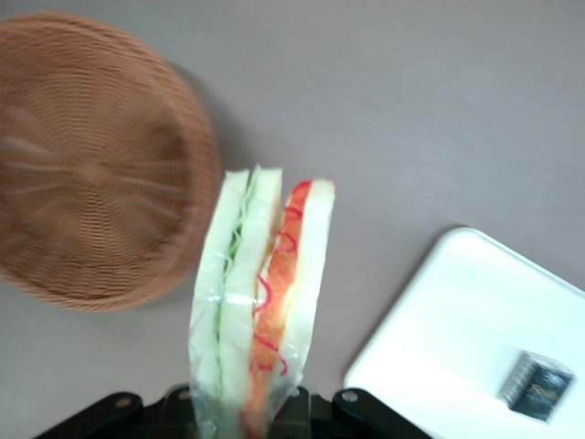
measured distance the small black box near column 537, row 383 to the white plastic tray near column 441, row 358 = 11 centimetres
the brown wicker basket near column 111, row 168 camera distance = 39 centimetres
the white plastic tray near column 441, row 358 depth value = 44 centimetres
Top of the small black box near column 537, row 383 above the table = 2 centimetres
